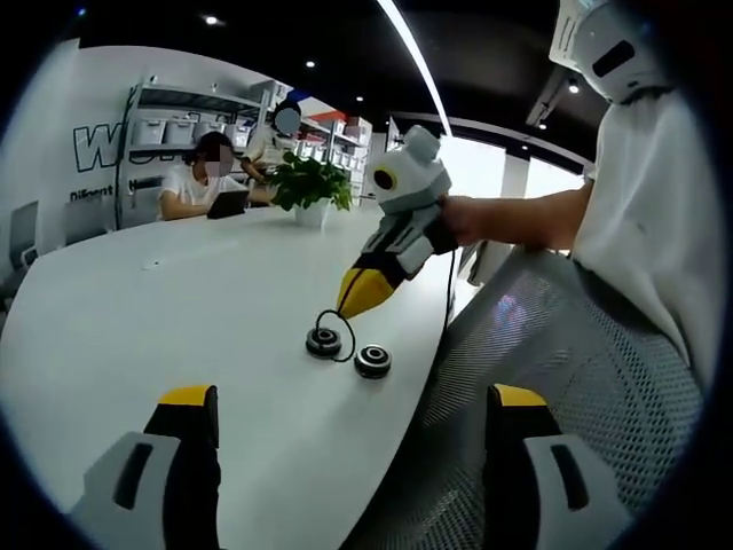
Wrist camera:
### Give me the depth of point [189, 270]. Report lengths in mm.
About 421mm

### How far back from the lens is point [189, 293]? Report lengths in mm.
About 343mm

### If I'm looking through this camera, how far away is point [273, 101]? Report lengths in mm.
About 2167mm

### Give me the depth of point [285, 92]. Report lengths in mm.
About 2338mm

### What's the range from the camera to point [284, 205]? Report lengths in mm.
About 904mm

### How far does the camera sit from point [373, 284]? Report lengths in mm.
About 200mm

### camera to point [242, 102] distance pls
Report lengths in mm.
About 1846mm

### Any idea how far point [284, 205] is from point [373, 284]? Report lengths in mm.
About 829mm

